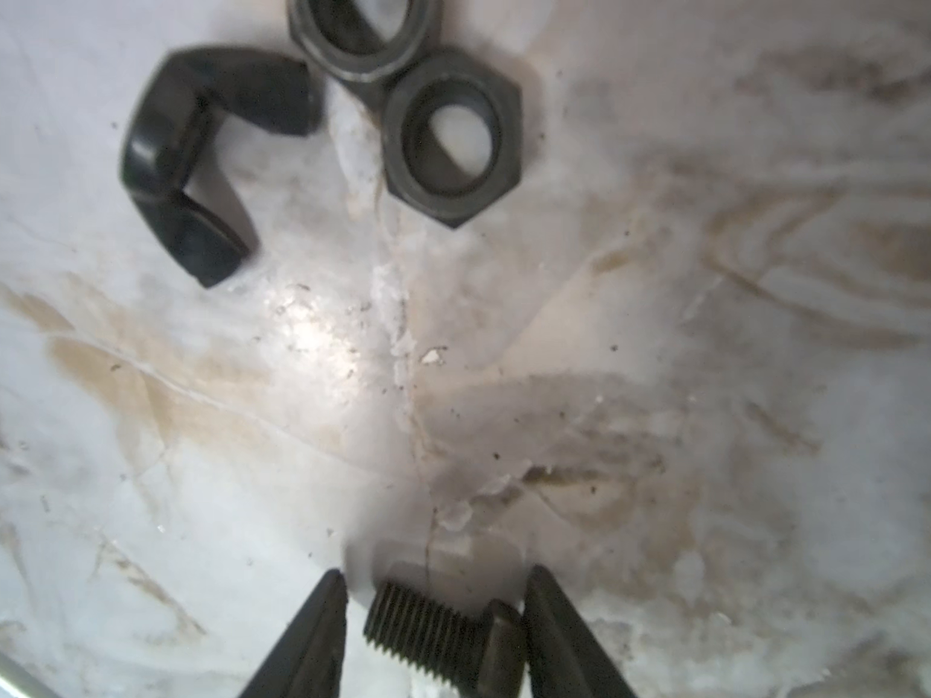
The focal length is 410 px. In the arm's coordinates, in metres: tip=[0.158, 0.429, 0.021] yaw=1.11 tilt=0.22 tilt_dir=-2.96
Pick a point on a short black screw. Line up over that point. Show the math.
Short black screw: pixel (431, 631)
Where the gripper would land: (432, 593)
Error right in the picture ≈ 0.000 m
Error up in the picture ≈ -0.003 m
Picture right, in the arm's axes = (cos(yaw), sin(yaw)) = (cos(1.11), sin(1.11)) = (0.445, 0.896)
Picture up, in the arm's axes = (-sin(yaw), cos(yaw)) = (-0.896, 0.445)
Move = error right × picture right + error up × picture up = 0.000 × (0.445, 0.896) + (-0.003) × (-0.896, 0.445) = (0.003, -0.001) m
New position = tip + move = (0.158, 0.429) + (0.003, -0.001) = (0.161, 0.428) m
Length of the move = √(0.003² + (-0.001)²) = 0.003 m
Lined up already (within 0.02 m)? 0.003 < 0.02, so yes
